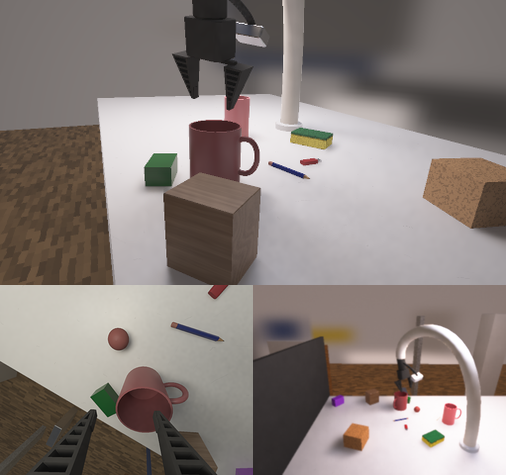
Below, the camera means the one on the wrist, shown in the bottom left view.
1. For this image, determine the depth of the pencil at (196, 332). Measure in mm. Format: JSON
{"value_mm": 208}
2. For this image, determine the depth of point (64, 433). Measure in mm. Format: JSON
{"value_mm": 1817}
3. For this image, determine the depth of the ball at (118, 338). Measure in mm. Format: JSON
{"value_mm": 200}
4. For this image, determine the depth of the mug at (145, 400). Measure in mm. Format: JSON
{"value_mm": 283}
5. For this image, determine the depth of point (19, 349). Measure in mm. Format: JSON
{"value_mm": 284}
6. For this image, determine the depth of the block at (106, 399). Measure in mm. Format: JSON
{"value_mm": 264}
